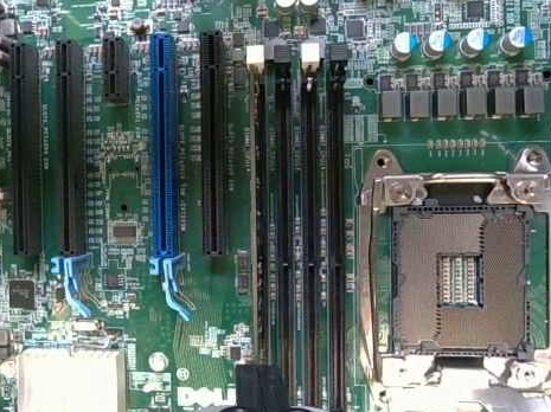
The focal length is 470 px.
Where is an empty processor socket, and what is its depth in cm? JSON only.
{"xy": [459, 270], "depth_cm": 18.3}
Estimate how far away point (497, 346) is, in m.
0.181
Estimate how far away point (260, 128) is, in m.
0.191
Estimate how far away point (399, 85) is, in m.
0.186
